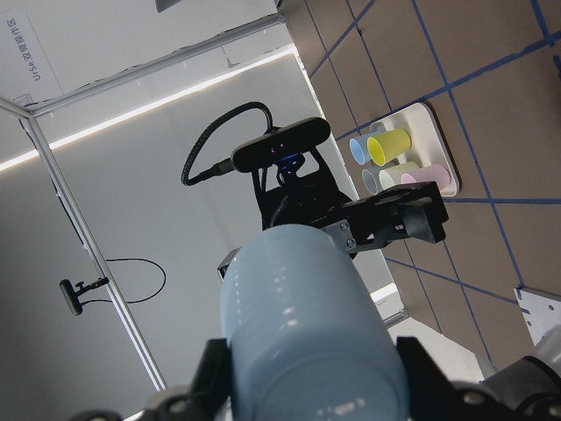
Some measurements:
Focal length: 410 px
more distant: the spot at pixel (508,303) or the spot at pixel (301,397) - the spot at pixel (508,303)
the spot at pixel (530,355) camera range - 73.2 centimetres
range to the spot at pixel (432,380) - 12.1 centimetres
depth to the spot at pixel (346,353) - 11.8 centimetres
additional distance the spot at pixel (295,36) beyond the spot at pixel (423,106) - 52.6 centimetres
